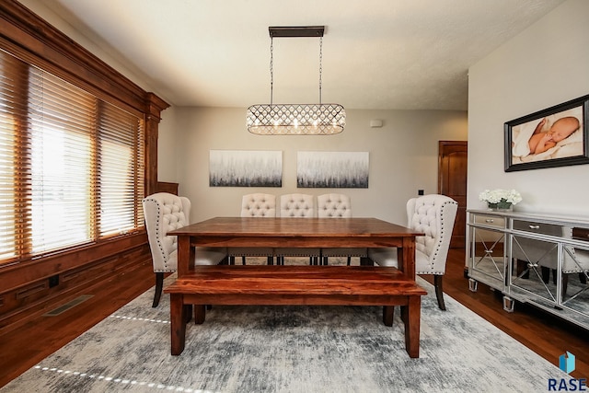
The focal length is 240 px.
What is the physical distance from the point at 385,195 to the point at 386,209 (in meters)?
0.26

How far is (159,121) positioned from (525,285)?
4921 mm

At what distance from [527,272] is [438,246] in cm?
75

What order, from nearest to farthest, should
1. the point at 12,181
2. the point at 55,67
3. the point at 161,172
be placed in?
the point at 12,181, the point at 55,67, the point at 161,172

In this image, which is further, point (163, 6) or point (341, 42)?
point (341, 42)

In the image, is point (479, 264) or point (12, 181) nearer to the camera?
point (12, 181)

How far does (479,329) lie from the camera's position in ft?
6.14

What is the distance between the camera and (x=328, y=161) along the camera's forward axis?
460 centimetres

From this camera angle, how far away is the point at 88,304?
228 centimetres

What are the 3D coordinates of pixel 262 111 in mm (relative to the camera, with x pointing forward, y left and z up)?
(2537, 329, 877)

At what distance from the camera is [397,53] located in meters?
2.79

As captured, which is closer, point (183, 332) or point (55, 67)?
point (183, 332)

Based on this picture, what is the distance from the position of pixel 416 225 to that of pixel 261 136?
3130 mm

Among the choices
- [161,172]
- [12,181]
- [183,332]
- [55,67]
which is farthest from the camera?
[161,172]

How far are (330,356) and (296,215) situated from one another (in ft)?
5.97

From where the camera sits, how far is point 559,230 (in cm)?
182

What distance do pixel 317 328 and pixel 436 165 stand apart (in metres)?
4.10

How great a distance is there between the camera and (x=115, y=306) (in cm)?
222

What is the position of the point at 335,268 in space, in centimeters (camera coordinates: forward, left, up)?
(194, -32, -57)

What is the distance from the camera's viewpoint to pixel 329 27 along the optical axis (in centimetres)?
235

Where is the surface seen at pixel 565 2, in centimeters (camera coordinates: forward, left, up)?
(207, -229, 164)

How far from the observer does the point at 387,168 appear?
467cm

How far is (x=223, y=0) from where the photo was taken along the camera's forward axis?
203cm
